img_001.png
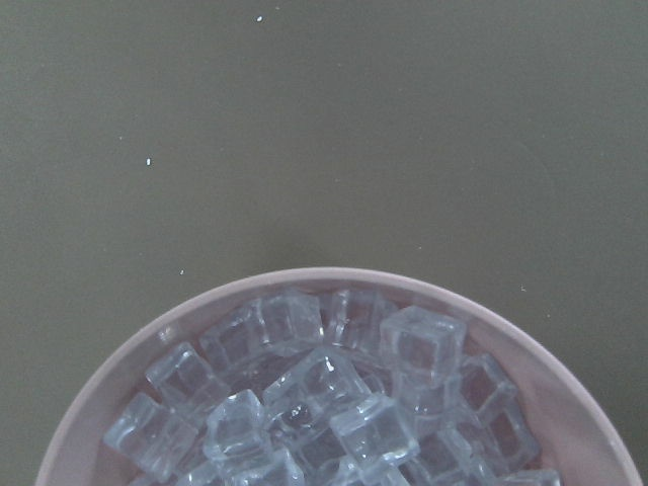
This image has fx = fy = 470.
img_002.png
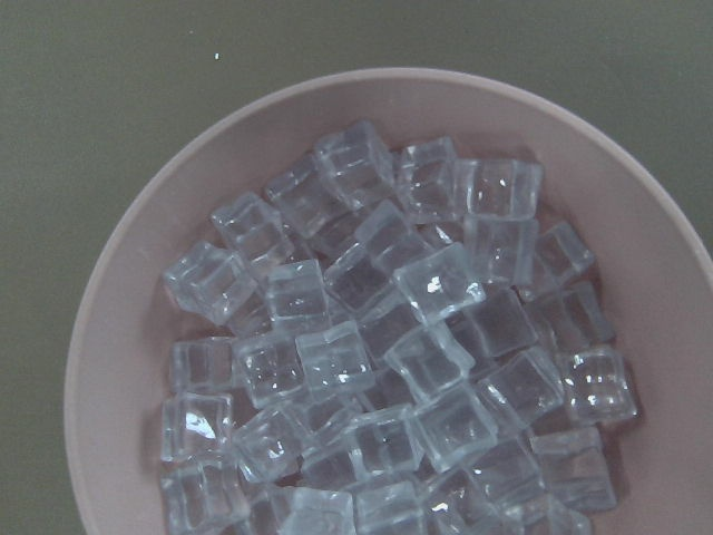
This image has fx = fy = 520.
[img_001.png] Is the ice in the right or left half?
Left.
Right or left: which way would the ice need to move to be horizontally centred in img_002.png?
Right.
